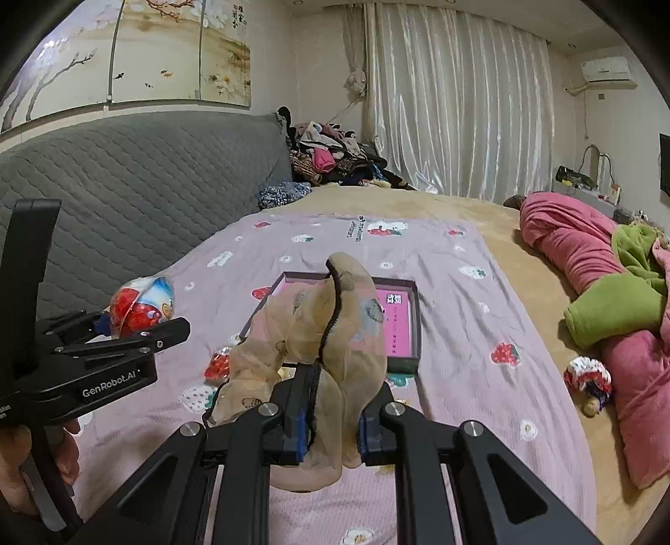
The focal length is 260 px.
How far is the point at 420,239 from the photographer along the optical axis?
2.613ft

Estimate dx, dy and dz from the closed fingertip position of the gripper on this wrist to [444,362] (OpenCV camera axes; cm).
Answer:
(17.9, 7.7, 25.0)

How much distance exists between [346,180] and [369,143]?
0.886 metres

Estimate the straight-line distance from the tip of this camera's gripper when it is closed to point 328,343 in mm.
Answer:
41

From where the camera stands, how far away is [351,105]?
7.232 feet

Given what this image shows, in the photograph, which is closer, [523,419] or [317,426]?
[317,426]

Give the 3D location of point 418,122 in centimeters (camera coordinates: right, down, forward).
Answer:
(84.5, -168.7, 203.6)

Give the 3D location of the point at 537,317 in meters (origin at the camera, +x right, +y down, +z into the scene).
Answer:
(0.478, 0.056, 0.457)

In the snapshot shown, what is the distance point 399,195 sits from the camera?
144.5cm

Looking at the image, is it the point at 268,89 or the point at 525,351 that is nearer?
the point at 525,351

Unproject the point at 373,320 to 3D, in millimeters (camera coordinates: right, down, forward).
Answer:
(15, 10, 95)

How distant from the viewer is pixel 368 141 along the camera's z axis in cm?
233.4

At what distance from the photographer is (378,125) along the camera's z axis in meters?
2.182

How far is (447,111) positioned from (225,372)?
2.822 meters

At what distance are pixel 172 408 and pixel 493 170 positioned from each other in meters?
3.085

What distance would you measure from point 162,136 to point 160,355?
82.2 centimetres

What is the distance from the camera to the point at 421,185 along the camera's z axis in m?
2.260

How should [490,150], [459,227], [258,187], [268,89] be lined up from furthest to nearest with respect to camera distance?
[490,150]
[268,89]
[258,187]
[459,227]

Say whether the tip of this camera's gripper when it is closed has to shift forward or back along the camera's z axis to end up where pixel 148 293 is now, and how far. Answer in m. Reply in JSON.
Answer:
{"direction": "forward", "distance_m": 0.024}

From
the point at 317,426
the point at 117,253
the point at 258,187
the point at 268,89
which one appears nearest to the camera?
the point at 317,426

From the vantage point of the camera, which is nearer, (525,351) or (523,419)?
(523,419)

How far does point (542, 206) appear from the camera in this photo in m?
0.660

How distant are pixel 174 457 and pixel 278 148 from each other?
1.842 metres

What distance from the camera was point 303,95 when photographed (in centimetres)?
220.4

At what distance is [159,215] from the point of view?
28.62 inches

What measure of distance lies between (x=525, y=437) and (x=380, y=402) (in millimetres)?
325

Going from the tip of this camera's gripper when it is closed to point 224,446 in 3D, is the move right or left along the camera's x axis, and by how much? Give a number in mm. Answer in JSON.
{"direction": "left", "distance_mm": 33}
